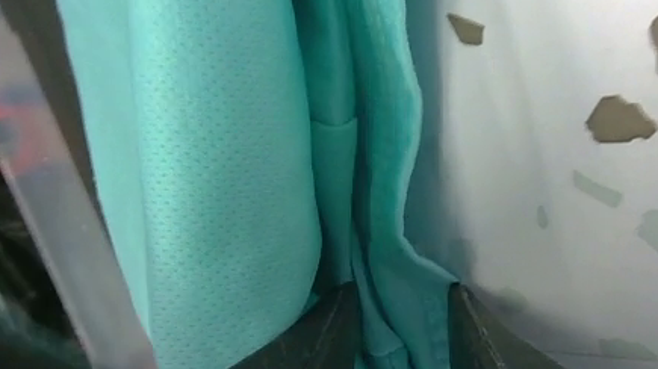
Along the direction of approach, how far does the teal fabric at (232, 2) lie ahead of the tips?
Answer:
0.021 meters
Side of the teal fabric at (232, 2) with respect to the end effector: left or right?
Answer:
Left
